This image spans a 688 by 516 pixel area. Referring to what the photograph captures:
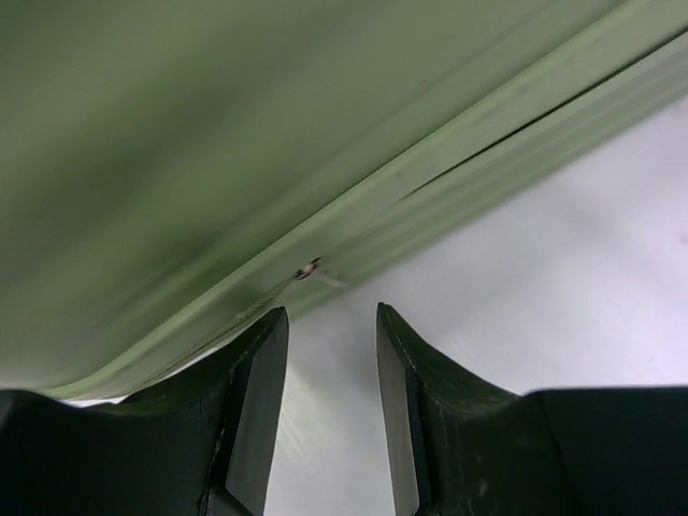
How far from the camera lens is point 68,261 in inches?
3.94

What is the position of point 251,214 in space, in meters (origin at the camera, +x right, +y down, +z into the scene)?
(-0.024, -0.014, 0.115)

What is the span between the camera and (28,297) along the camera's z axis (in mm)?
103

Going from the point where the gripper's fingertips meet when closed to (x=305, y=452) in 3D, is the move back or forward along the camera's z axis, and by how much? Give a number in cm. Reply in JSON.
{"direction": "forward", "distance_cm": 8.2}

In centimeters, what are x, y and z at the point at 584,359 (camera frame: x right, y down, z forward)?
(12.3, 4.7, 21.3)

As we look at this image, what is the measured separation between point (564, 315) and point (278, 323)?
0.539 feet

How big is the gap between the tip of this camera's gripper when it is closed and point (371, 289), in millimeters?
106

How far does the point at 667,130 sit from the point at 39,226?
305mm

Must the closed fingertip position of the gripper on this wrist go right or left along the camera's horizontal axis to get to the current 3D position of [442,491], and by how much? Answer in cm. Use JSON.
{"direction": "right", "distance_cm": 2.0}

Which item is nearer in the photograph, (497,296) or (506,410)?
(506,410)

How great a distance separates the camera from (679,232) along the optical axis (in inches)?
8.78

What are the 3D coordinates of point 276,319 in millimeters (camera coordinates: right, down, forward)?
(-19, 16, 129)

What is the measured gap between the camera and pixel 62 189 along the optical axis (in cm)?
8.5

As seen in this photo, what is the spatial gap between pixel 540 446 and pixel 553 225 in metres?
0.237

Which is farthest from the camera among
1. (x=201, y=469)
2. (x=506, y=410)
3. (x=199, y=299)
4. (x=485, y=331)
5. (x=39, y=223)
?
(x=485, y=331)

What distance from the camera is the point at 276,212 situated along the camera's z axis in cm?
11.9

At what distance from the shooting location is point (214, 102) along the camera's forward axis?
0.084 metres

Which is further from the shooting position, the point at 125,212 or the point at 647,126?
the point at 647,126

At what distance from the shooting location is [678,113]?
0.246 meters

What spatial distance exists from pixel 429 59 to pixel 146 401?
92 millimetres

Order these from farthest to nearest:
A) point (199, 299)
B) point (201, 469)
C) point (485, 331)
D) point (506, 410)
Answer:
1. point (485, 331)
2. point (199, 299)
3. point (201, 469)
4. point (506, 410)

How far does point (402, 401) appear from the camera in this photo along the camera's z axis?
0.082 m

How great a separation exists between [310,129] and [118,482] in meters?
0.079

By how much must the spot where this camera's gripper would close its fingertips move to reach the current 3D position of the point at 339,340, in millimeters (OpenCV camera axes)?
(4, 24, 97)

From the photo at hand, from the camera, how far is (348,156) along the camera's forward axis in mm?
113

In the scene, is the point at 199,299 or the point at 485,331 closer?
the point at 199,299
